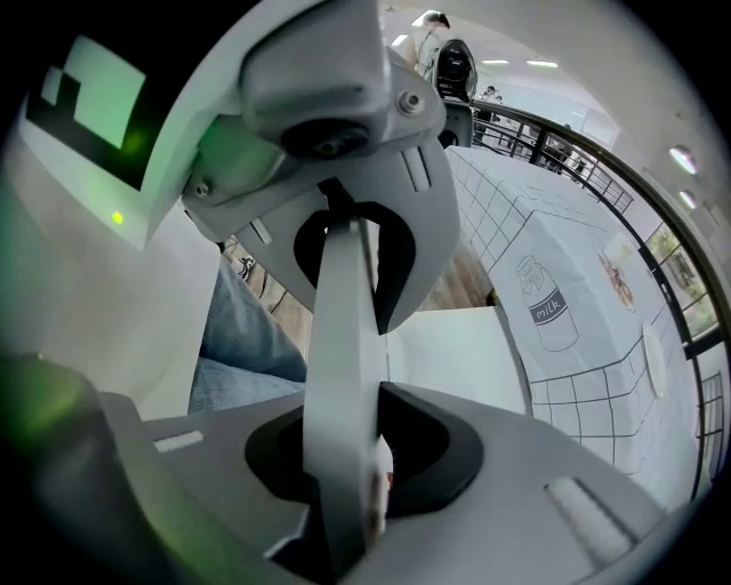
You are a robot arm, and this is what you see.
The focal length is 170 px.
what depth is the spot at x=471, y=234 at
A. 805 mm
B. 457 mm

B

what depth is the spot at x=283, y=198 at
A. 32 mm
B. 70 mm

B

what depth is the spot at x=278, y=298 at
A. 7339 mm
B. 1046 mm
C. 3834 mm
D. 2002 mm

B

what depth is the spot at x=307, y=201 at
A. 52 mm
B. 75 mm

B

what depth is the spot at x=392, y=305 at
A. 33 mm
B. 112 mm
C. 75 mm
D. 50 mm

B

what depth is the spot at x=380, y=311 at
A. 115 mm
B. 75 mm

A

